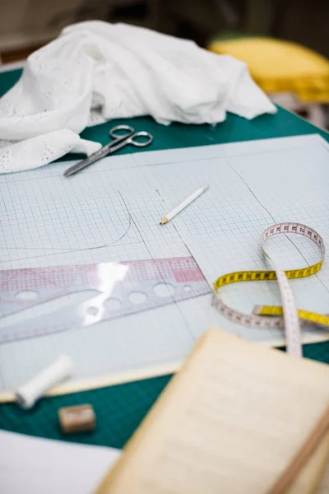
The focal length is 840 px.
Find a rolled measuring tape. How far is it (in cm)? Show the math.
Pixel: (284, 291)
Opposite edges: (265, 328), (298, 224)
Size in the image = sqrt((298 - 265)**2 + (328 - 224)**2) = 109 px
Real size ~ 12.4 cm
Depth = focal length * real size / size in the image = 840 * 12.4 / 109 = 95.6 cm
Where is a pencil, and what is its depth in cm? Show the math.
Pixel: (183, 204)
Opposite edges: (160, 224), (208, 185)
Size in the image = sqrt((208 - 160)**2 + (224 - 185)**2) = 62 px
Real size ~ 8.4 cm
Depth = focal length * real size / size in the image = 840 * 8.4 / 62 = 113.8 cm
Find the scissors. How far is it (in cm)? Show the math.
Pixel: (113, 146)
Opposite edges: (64, 172), (143, 130)
Size in the image = sqrt((143 - 64)**2 + (172 - 130)**2) = 89 px
Real size ~ 13.8 cm
Depth = focal length * real size / size in the image = 840 * 13.8 / 89 = 130.2 cm
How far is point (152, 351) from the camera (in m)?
0.914
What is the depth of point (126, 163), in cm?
124.3
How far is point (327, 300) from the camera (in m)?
0.992
